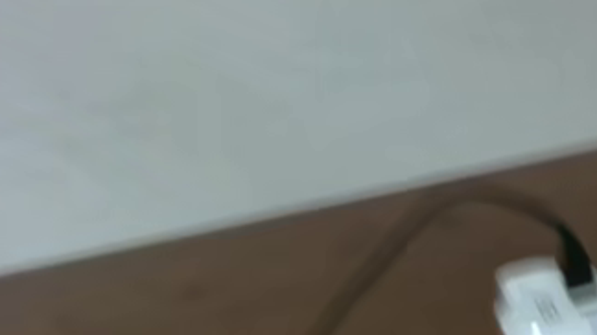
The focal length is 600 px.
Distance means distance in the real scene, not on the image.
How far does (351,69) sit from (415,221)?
0.490 feet

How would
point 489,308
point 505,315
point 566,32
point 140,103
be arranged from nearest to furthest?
1. point 505,315
2. point 489,308
3. point 566,32
4. point 140,103

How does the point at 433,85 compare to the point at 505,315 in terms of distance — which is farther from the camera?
the point at 433,85

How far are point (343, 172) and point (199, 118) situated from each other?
141 millimetres

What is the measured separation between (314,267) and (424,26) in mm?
232

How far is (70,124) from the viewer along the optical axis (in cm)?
57.7

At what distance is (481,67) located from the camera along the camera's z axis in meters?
0.534

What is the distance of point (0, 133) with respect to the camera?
0.584 m

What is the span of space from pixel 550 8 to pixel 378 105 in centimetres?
17.8

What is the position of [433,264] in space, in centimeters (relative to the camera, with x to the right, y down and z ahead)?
(10.8, 7.7, 46.1)

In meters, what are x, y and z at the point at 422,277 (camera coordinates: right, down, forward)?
(0.096, 0.085, 0.451)

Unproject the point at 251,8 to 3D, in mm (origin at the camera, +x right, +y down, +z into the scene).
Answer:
(-37, -135, 527)

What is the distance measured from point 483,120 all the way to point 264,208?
0.230 meters

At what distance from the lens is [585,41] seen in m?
0.517

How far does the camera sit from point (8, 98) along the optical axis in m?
0.571

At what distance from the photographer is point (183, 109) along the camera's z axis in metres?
0.565

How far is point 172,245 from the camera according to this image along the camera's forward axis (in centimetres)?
61.8

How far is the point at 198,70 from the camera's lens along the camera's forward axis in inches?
21.69

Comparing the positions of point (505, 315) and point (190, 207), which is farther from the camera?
point (190, 207)

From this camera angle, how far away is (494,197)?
52.8cm

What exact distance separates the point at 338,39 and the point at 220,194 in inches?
7.40

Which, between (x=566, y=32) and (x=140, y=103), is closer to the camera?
(x=566, y=32)

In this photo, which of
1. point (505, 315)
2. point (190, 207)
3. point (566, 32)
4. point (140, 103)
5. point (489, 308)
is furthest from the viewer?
point (190, 207)
